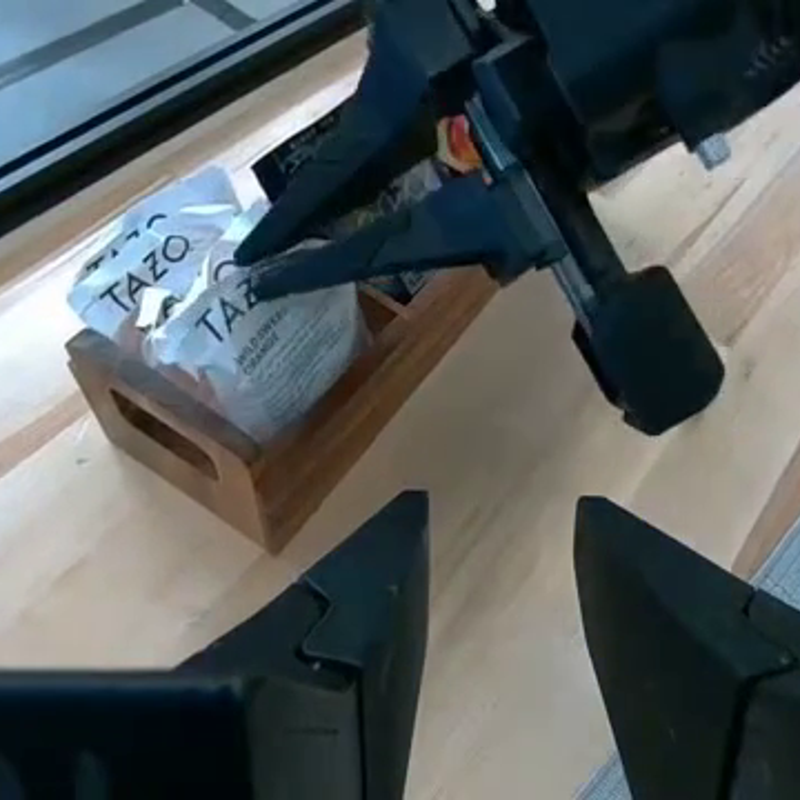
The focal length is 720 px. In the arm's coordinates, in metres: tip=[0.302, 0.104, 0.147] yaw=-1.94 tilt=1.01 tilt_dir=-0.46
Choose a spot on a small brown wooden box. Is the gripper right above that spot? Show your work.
Small brown wooden box: pixel (272, 454)
Spot straight below the gripper: (422, 747)
Error right in the image ≈ -0.053 m
Error up in the image ≈ 0.072 m
Image right, in the arm's axes = (cos(yaw), sin(yaw)) = (cos(-1.94), sin(-1.94)) = (-0.361, -0.933)
Image up, in the arm's axes = (-sin(yaw), cos(yaw)) = (0.933, -0.361)
Move = error right · image right + error up · image up = -0.053 · (-0.361, -0.933) + 0.072 · (0.933, -0.361) = (0.086, 0.023) m
Goal = tip + move = (0.302, 0.104) + (0.086, 0.023) = (0.388, 0.127) m
Length of the move = √(0.086² + 0.023²) = 0.089 m
Lined up (within 0.02 m)? 0.089 ≥ 0.02, so no
